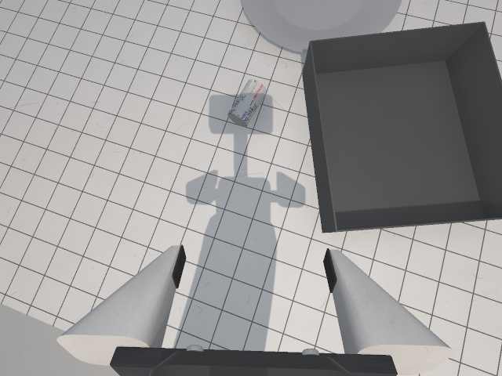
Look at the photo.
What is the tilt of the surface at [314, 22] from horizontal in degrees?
0
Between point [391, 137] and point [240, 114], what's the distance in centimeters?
22.2
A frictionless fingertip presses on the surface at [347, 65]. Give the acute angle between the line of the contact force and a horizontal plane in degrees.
0
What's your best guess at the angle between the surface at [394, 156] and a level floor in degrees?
0
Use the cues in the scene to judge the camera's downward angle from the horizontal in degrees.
79
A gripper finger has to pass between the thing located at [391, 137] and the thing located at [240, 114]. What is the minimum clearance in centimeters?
5.8
